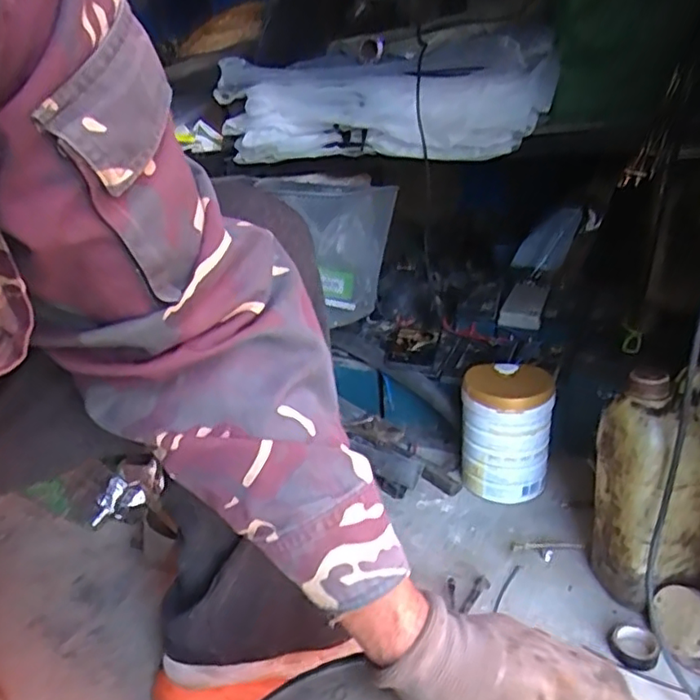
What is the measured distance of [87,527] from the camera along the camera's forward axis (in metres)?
0.878

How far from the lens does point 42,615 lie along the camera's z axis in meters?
0.749

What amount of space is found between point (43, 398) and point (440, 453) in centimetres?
70.1

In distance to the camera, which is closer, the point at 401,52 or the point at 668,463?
the point at 668,463

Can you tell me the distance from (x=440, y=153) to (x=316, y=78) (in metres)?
0.253

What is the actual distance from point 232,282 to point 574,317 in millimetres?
814

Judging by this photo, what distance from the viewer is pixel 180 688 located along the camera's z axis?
59.2 centimetres

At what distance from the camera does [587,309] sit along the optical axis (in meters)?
1.023

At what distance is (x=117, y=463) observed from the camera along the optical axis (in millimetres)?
986

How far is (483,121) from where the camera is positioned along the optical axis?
0.945 meters

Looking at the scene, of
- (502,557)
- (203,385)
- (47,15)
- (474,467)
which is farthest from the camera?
(474,467)

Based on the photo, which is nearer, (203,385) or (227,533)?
(203,385)

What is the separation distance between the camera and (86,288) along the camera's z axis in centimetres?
28.8

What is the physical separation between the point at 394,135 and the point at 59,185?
85.4 centimetres

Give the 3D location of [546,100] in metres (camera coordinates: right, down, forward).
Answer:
(0.309, -0.393, 0.963)

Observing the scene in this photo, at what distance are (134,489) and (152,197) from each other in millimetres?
722

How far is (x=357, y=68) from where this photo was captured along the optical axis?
42.57 inches

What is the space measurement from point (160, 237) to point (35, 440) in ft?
0.826

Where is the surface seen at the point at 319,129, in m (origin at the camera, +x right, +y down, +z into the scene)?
(-0.054, -0.390, 1.080)

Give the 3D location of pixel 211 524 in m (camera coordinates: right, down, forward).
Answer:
(-0.115, 0.145, 0.509)

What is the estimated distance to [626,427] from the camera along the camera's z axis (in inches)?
24.63

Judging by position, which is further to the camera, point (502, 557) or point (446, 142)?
point (446, 142)

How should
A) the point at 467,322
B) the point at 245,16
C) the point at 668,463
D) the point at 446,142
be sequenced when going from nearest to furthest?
1. the point at 668,463
2. the point at 446,142
3. the point at 467,322
4. the point at 245,16
